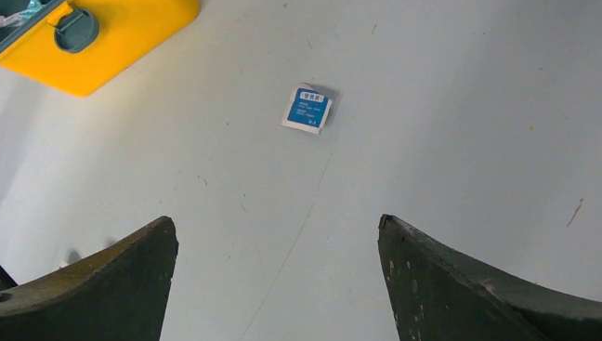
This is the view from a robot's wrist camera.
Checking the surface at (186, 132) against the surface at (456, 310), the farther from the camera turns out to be the surface at (186, 132).
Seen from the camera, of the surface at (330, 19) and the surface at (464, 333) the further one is the surface at (330, 19).
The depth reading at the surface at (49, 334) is 6.4 centimeters.
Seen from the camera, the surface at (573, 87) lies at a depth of 34.3 centimeters.
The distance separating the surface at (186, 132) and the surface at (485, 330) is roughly 41.3 centimeters.
